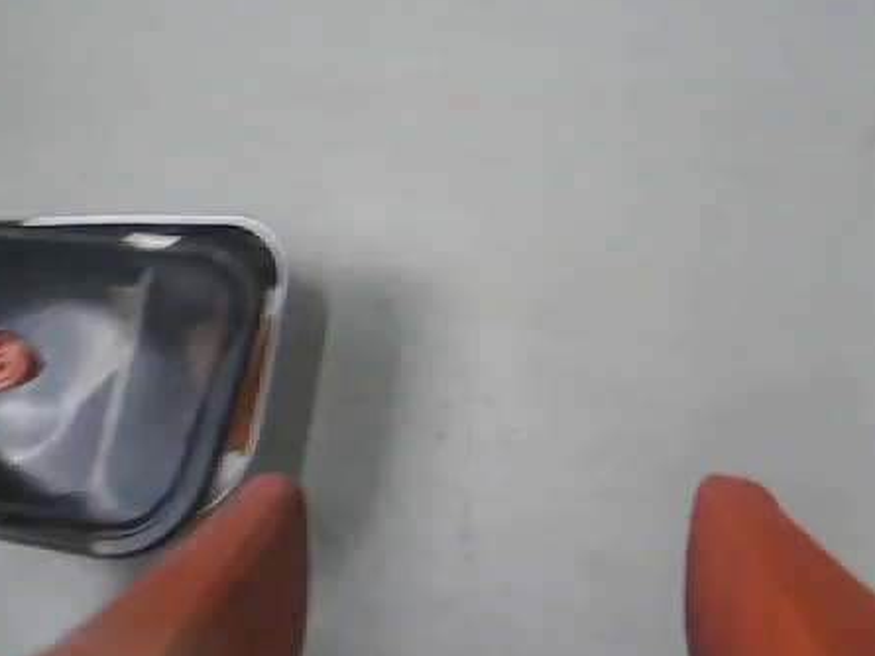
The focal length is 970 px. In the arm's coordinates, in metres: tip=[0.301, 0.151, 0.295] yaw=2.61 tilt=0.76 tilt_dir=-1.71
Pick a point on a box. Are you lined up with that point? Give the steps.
Box: at (266, 279)
Where the gripper would land if lowered straight down: (745, 607)
Error right in the picture ≈ -0.200 m
Error up in the picture ≈ 0.139 m
Picture right, in the arm's axes = (cos(yaw), sin(yaw)) = (cos(2.61), sin(2.61)) = (-0.862, 0.507)
Picture up, in the arm's axes = (-sin(yaw), cos(yaw)) = (-0.507, -0.862)
Move = error right * picture right + error up * picture up = -0.200 * (-0.862, 0.507) + 0.139 * (-0.507, -0.862) = (0.102, -0.221) m
Target = tip + move = (0.301, 0.151) + (0.102, -0.221) = (0.403, -0.070) m
Length of the move = sqrt(0.102^2 + (-0.221)^2) = 0.243 m
Lined up (within 0.02 m)? 0.243 >= 0.02, so no
